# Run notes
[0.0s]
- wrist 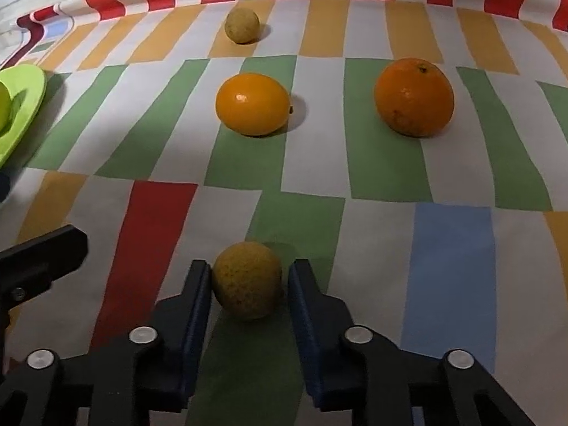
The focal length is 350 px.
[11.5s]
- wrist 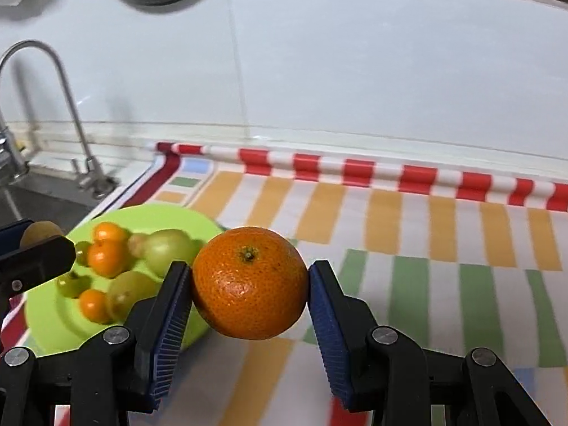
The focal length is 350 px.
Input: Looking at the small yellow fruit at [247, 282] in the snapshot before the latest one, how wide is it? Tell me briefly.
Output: Best guess: 2.3cm.
